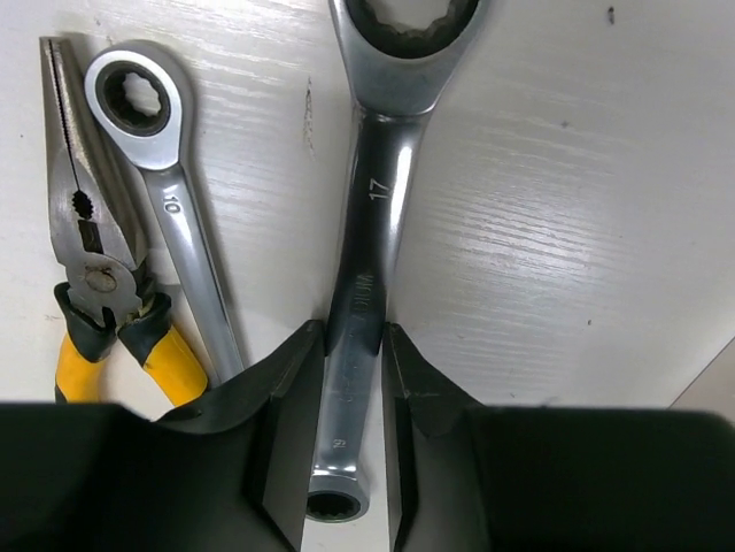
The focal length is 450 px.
Can you estimate how far the table at (x=574, y=230) is from the spot at (x=399, y=104), in mm? -> 61 mm.
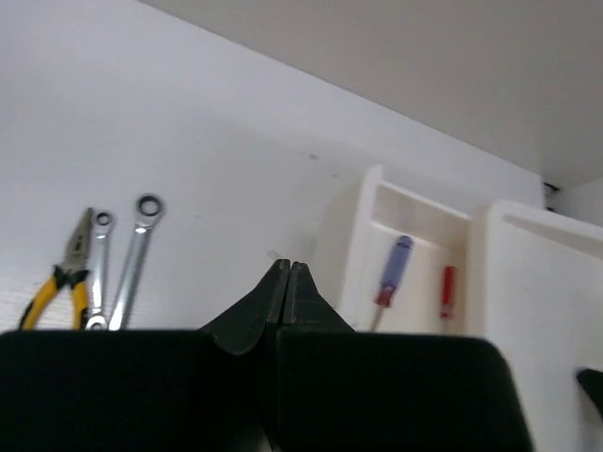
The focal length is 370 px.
Can you estimate how far the yellow-handled pliers at (x=63, y=278) is from the blue-handled screwdriver at (x=391, y=274), in mm? -> 331 mm.
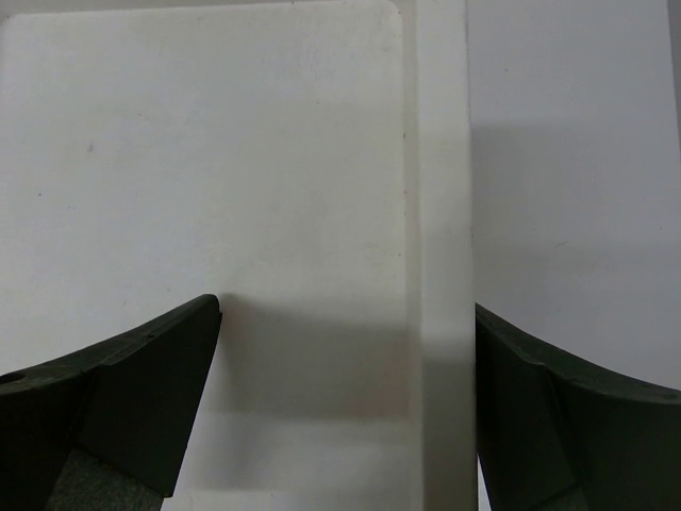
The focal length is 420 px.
Can you estimate how far the top tray at (x=436, y=161) is from the spot at (x=144, y=182), in mm? -> 109 mm.
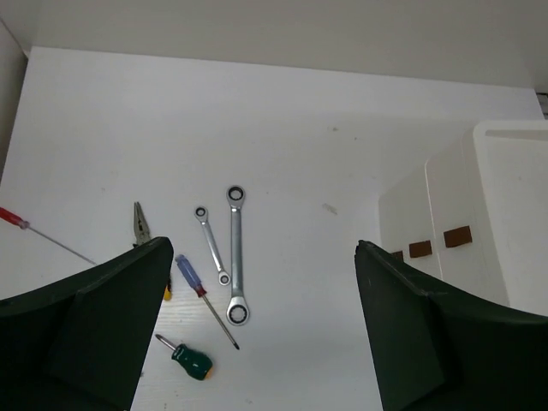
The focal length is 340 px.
Can you estimate how far the wrenches at (x=237, y=257) is from the thin red-handled screwdriver at (x=8, y=215), in mm? -> 354 mm.
